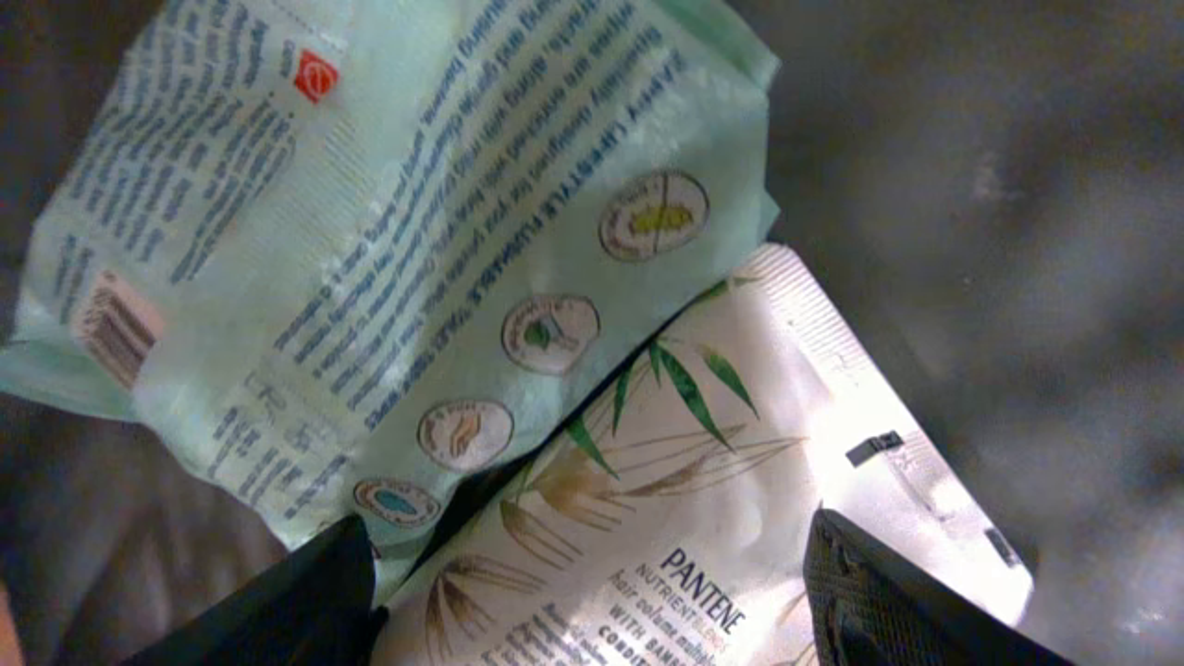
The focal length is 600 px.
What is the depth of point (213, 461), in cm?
9.0
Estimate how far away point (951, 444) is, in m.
0.093
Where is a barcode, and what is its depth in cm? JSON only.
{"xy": [117, 332], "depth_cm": 8.8}
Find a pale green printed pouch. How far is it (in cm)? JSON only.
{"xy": [404, 197], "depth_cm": 6.9}
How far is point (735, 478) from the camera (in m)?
0.084
